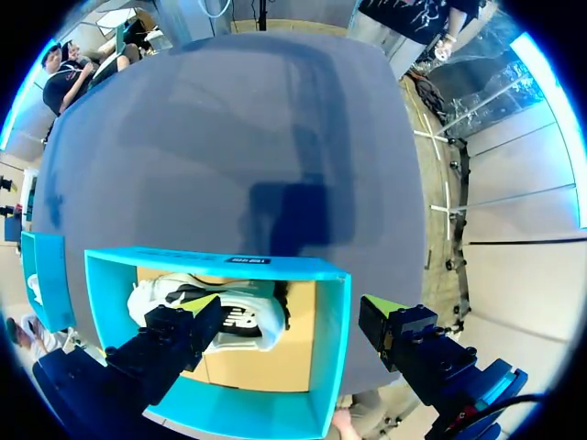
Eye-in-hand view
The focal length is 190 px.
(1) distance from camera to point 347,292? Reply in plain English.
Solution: From the viewpoint of this photo, point 347,292 is 18.0 cm away.
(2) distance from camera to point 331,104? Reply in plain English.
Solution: From the viewpoint of this photo, point 331,104 is 34.8 cm away.
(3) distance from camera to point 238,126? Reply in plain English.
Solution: From the viewpoint of this photo, point 238,126 is 33.2 cm away.
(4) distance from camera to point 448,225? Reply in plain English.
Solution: From the viewpoint of this photo, point 448,225 is 117.9 cm away.
